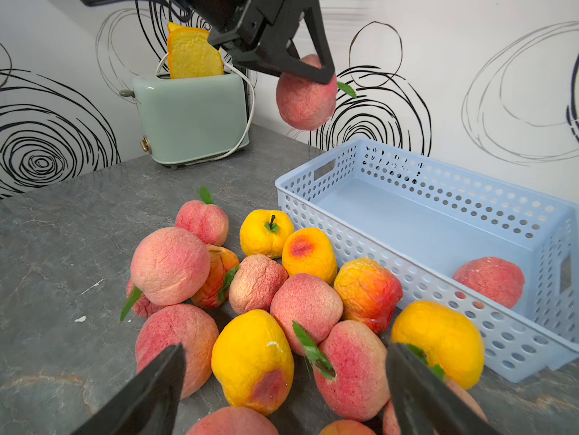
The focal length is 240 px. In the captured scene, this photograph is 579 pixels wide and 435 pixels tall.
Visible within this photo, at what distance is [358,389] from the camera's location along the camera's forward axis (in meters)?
0.182

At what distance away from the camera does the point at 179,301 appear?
22.5 centimetres

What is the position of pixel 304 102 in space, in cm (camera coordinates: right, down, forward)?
(1.4, -10.7, 24.2)

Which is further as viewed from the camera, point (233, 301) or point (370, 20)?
point (370, 20)

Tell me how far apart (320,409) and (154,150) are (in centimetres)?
53.0

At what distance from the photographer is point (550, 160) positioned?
1.355 feet

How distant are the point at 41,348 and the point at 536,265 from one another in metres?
0.612

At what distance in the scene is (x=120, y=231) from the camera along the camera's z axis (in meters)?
0.389

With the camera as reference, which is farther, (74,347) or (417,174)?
(417,174)

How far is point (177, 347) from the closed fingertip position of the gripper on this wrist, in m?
0.041

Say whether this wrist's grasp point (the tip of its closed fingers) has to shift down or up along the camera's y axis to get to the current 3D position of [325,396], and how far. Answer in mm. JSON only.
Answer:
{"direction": "down", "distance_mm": 86}

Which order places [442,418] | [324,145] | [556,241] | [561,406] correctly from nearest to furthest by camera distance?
1. [442,418]
2. [561,406]
3. [556,241]
4. [324,145]

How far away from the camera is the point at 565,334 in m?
0.214

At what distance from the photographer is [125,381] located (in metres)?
0.230

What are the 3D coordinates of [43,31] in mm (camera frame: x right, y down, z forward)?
(-471, -331, 452)

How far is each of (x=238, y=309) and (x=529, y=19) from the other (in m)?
0.568

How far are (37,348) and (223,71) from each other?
1.764ft

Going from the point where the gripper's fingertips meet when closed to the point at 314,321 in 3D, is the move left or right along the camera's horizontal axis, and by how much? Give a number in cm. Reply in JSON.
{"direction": "right", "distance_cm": 2.3}

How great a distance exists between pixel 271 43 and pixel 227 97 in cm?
37.9

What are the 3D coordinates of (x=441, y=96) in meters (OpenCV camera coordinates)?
(0.296, -0.221, 0.479)

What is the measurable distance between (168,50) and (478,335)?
603mm

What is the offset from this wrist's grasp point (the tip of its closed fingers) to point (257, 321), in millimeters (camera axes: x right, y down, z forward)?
(-26, 31, 110)

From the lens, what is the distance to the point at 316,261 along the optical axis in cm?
27.4

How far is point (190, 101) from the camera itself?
49.3 centimetres

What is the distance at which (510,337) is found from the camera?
0.221 m

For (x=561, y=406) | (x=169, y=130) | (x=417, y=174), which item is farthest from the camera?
(x=169, y=130)
